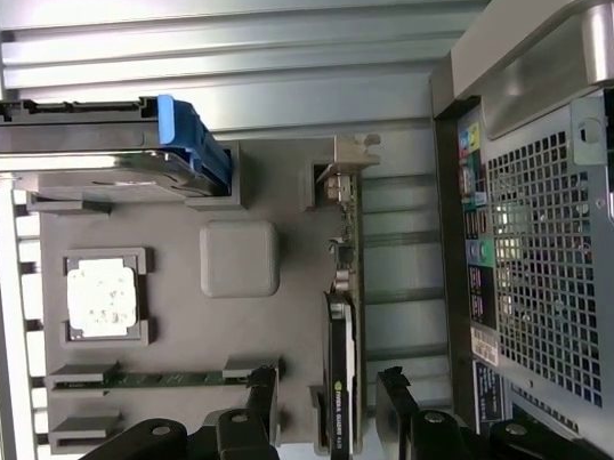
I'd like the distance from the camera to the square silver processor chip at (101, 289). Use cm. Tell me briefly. The camera is 28.8 centimetres from the square silver processor chip at (101, 289).
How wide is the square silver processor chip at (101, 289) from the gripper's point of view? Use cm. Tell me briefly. 4.4 centimetres, roughly.
